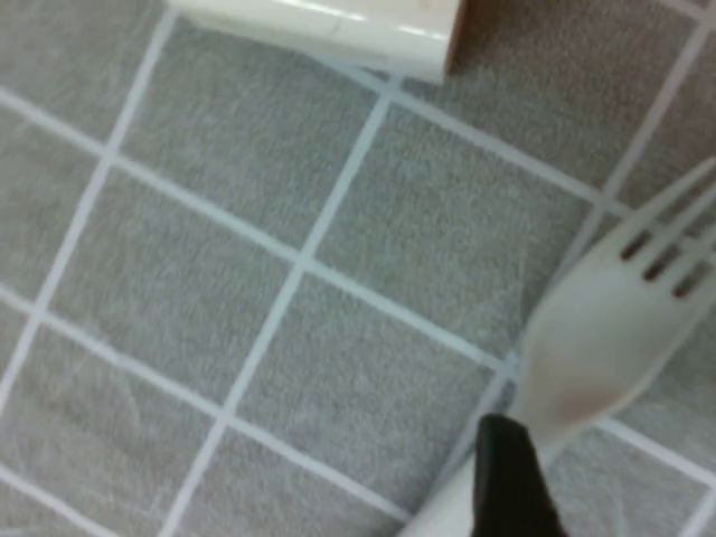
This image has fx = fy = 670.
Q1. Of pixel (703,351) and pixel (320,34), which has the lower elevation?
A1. pixel (703,351)

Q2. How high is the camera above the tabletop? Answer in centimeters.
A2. 14.7

